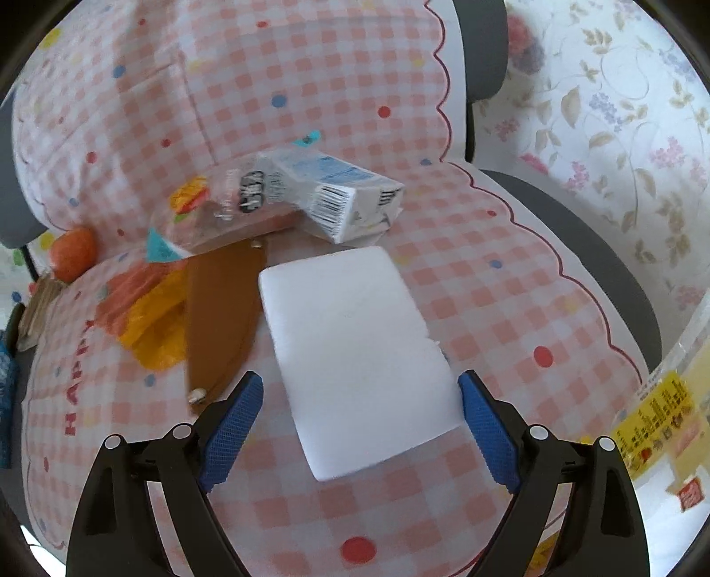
farther from camera (the spot at pixel (242,399) vs the spot at pixel (292,217)): The spot at pixel (292,217)
farther from camera (the spot at pixel (469,124) vs the spot at pixel (293,161)): The spot at pixel (469,124)
farther from camera (the spot at pixel (332,117) vs the spot at pixel (586,337)): The spot at pixel (332,117)
depth reading for the spot at pixel (186,344): 0.13 m
est. distance the spot at pixel (332,117) to the spot at pixel (242,399): 0.28 m
